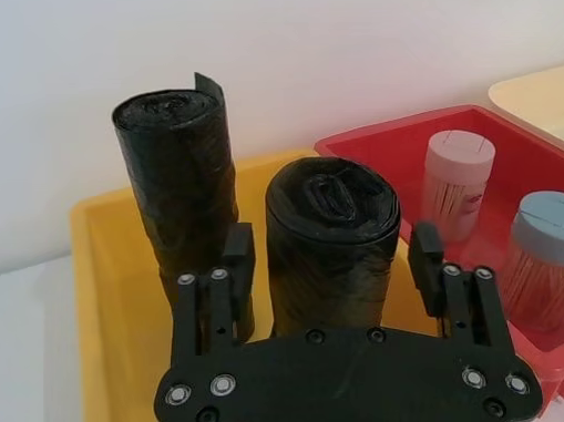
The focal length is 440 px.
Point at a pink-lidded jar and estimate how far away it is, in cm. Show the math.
Pixel: (460, 156)
Edge pixels: (424, 178), (483, 193)
Size in the image = √((483 - 424)² + (193 - 178)²) = 61 px
Physical size ≈ 4.9 cm
Distance from the camera = focal length · physical size / size in the image = 440 · 4.9 / 61 = 35.3 cm
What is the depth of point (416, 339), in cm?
11.7
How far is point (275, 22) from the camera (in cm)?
34.6
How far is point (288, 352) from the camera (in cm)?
11.3
